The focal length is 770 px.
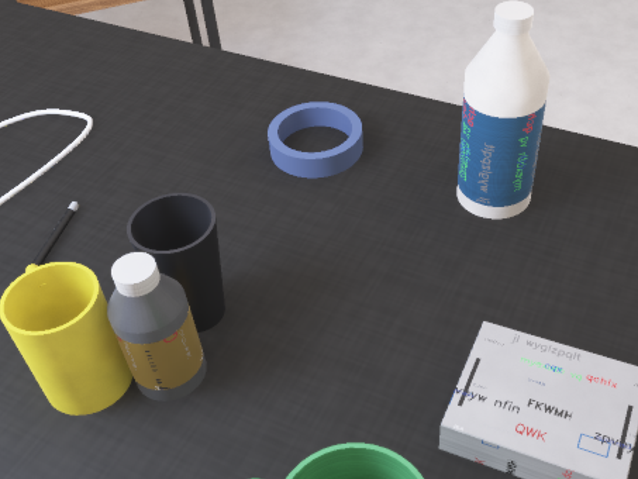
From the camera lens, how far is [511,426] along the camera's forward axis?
0.519 metres

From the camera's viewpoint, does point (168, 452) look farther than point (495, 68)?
No

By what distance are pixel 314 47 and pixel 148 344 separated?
1998 millimetres

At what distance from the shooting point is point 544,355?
1.832 feet

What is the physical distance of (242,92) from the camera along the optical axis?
0.890 m

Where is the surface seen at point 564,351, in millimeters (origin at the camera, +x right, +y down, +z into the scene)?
(180, 82, 560)

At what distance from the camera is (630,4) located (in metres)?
2.478

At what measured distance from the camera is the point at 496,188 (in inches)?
27.00

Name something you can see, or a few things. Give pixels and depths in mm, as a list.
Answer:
- mug (72,351): 545 mm
- cup (189,262): 577 mm
- pen (55,234): 732 mm
- box (547,413): 524 mm

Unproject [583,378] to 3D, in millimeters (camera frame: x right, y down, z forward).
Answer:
(189, 99, 542)

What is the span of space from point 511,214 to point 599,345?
0.159m

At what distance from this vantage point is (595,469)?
0.491 m

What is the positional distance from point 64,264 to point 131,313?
7.5cm

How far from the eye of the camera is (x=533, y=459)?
1.654 ft

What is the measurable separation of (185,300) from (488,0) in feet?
7.431

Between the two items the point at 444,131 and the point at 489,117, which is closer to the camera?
the point at 489,117

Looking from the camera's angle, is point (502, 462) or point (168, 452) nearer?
point (502, 462)

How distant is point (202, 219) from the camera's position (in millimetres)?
615
